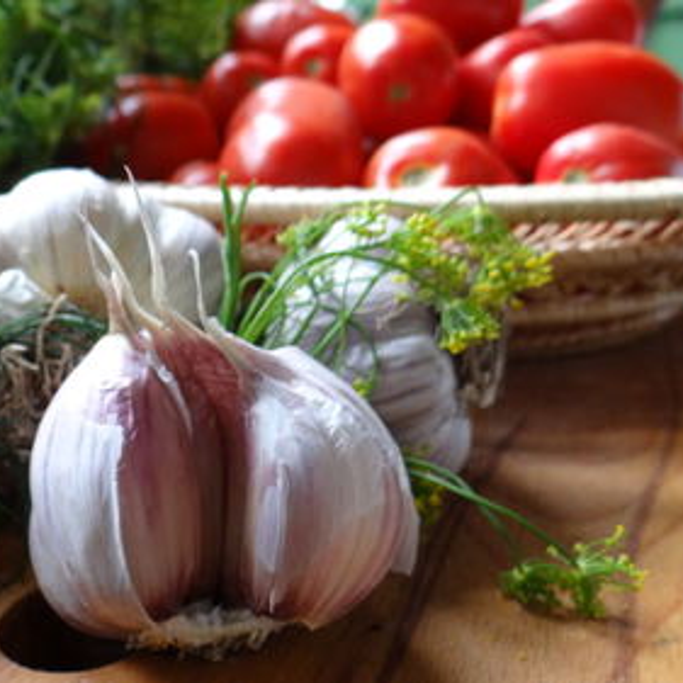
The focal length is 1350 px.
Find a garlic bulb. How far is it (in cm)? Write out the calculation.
Position in the image: (210, 487)
Edge pixels: (35, 453), (414, 531)
Size in the image = sqrt((414 - 35)^2 + (531 - 453)^2) = 387 px
Physical size: about 5.5 cm
Distance from the camera = focal length * physical size / size in the image = 1350 * 5.5 / 387 = 19.2 cm
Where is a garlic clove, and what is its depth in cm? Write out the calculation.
Position in the image: (117, 497)
Edge pixels: (113, 336), (120, 635)
Size in the image = sqrt((120 - 113)^2 + (635 - 336)^2) = 299 px
Physical size: about 4.2 cm
Distance from the camera = focal length * physical size / size in the image = 1350 * 4.2 / 299 = 19.0 cm
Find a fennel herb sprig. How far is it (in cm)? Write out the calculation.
Position in the image: (416, 256)
Edge pixels: (263, 278), (548, 263)
Size in the image = sqrt((548 - 263)^2 + (278 - 263)^2) = 285 px
Physical size: about 4.8 cm
Distance from the camera = focal length * physical size / size in the image = 1350 * 4.8 / 285 = 22.7 cm
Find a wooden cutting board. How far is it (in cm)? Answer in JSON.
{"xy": [453, 594], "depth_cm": 22.5}
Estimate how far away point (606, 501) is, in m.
0.254
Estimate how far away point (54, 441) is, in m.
0.193
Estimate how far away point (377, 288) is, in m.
0.230
